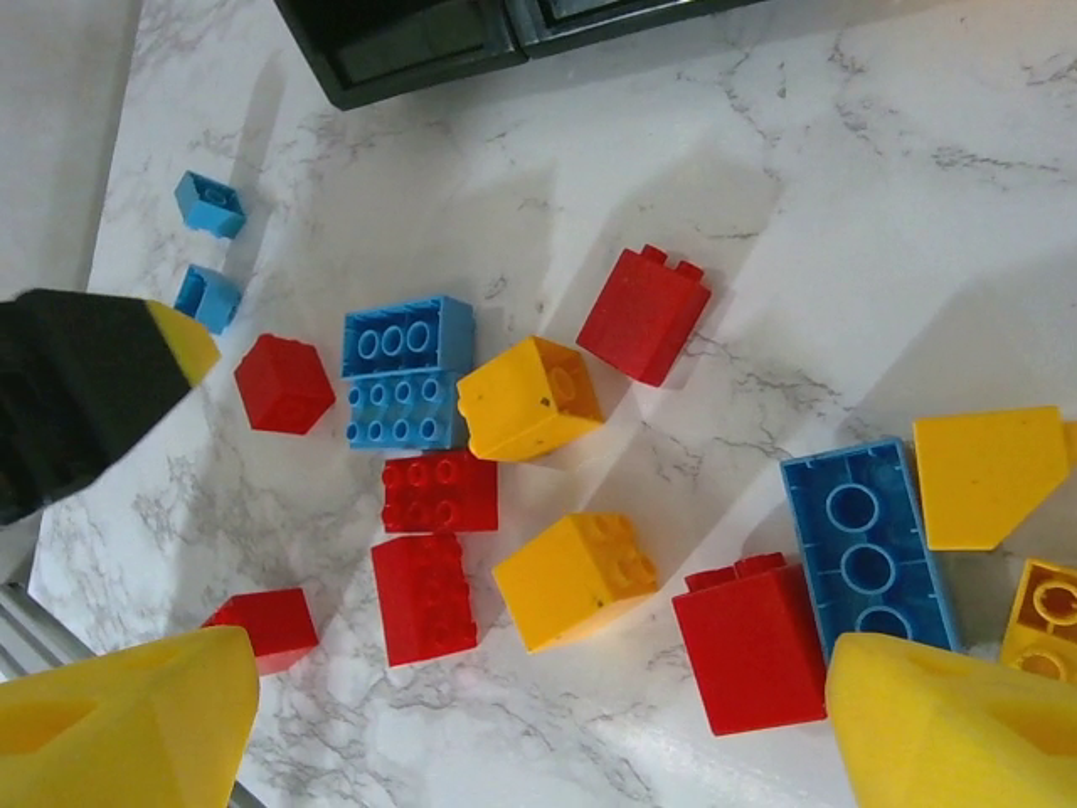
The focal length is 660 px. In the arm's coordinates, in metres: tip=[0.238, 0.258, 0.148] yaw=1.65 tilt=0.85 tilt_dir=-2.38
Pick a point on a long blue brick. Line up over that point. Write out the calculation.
Long blue brick: pixel (862, 546)
Spot straight below the gripper: (773, 607)
Error right in the picture ≈ 0.021 m
Error up in the picture ≈ 0.016 m
Picture right, in the arm's axes = (cos(yaw), sin(yaw)) = (cos(1.65), sin(1.65)) = (-0.079, 0.997)
Picture up, in the arm's axes = (-sin(yaw), cos(yaw)) = (-0.997, -0.079)
Move = error right · picture right + error up · picture up = 0.021 · (-0.079, 0.997) + 0.016 · (-0.997, -0.079) = (-0.018, 0.020) m
Target = tip + move = (0.238, 0.258) + (-0.018, 0.020) = (0.220, 0.278) m
Length of the move = √((-0.018)² + 0.020²) = 0.027 m
Already lined up (within 0.02 m)? 0.027 ≥ 0.02, so no
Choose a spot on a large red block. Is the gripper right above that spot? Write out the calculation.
Large red block: pixel (753, 640)
Spot straight below the gripper: (773, 607)
Error right in the picture ≈ -0.006 m
Error up in the picture ≈ -0.009 m
Picture right, in the arm's axes = (cos(yaw), sin(yaw)) = (cos(1.65), sin(1.65)) = (-0.079, 0.997)
Picture up, in the arm's axes = (-sin(yaw), cos(yaw)) = (-0.997, -0.079)
Move = error right · picture right + error up · picture up = -0.006 · (-0.079, 0.997) + (-0.009) · (-0.997, -0.079) = (0.009, -0.005) m
Target = tip + move = (0.238, 0.258) + (0.009, -0.005) = (0.247, 0.253) m
Length of the move = √(0.009² + (-0.005)²) = 0.010 m
Lined up (within 0.02 m)? 0.010 < 0.02, so yes
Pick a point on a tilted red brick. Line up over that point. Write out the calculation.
Tilted red brick: pixel (643, 313)
Spot straight below the gripper: (773, 607)
Error right in the picture ≈ -0.041 m
Error up in the picture ≈ 0.094 m
Picture right, in the arm's axes = (cos(yaw), sin(yaw)) = (cos(1.65), sin(1.65)) = (-0.079, 0.997)
Picture up, in the arm's axes = (-sin(yaw), cos(yaw)) = (-0.997, -0.079)
Move = error right · picture right + error up · picture up = -0.041 · (-0.079, 0.997) + 0.094 · (-0.997, -0.079) = (-0.090, -0.048) m
Target = tip + move = (0.238, 0.258) + (-0.090, -0.048) = (0.148, 0.210) m
Length of the move = √((-0.090)² + (-0.048)²) = 0.102 m
Already lined up (within 0.02 m)? 0.102 ≥ 0.02, so no
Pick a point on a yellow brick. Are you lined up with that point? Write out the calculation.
Yellow brick: pixel (576, 578)
Spot straight below the gripper: (773, 607)
Error right in the picture ≈ -0.061 m
Error up in the picture ≈ 0.006 m
Picture right, in the arm's axes = (cos(yaw), sin(yaw)) = (cos(1.65), sin(1.65)) = (-0.079, 0.997)
Picture up, in the arm's axes = (-sin(yaw), cos(yaw)) = (-0.997, -0.079)
Move = error right · picture right + error up · picture up = -0.061 · (-0.079, 0.997) + 0.006 · (-0.997, -0.079) = (-0.001, -0.061) m
Target = tip + move = (0.238, 0.258) + (-0.001, -0.061) = (0.237, 0.197) m
Length of the move = √((-0.001)² + (-0.061)²) = 0.061 m
Lined up (within 0.02 m)? 0.061 ≥ 0.02, so no
